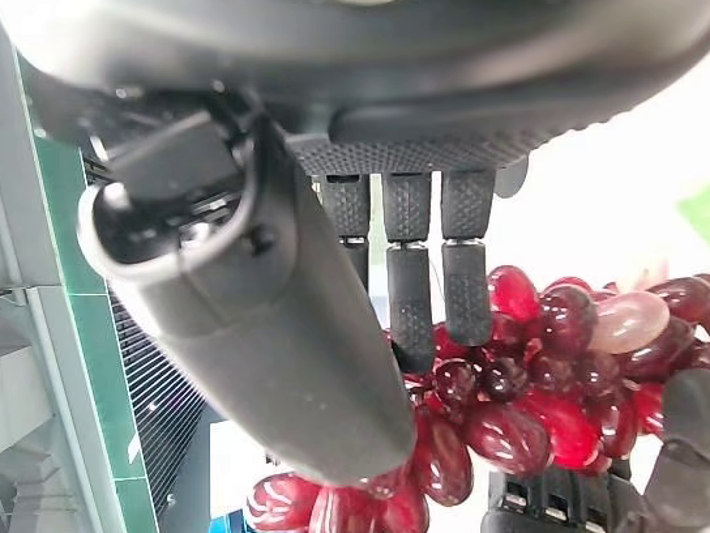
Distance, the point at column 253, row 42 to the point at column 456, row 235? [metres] That's roughly 0.098 metres.
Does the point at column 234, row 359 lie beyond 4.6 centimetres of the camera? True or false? True.
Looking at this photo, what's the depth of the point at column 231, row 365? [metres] About 0.061 metres.
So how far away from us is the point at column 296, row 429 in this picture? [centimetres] That's 7.1 centimetres.
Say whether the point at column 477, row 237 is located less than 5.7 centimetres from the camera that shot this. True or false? False.
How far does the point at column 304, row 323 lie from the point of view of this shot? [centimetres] Depth: 6.1 centimetres.
